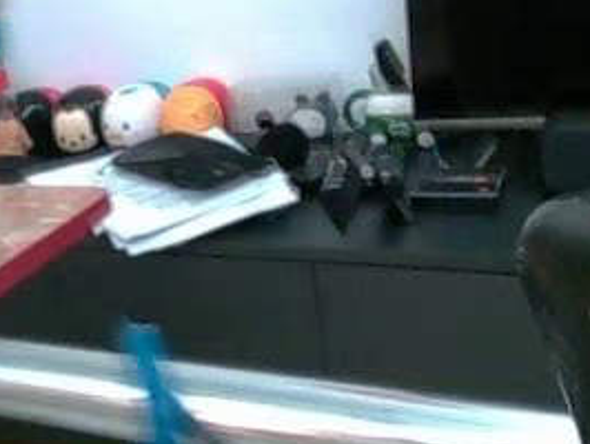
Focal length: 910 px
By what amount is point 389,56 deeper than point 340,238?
24.9 centimeters
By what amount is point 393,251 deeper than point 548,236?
82.5 centimeters
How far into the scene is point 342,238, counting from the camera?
96.3 centimeters
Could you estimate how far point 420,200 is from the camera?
102.7 centimeters
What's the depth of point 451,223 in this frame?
96.5 centimeters
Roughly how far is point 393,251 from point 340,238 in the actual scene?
6.6 centimeters
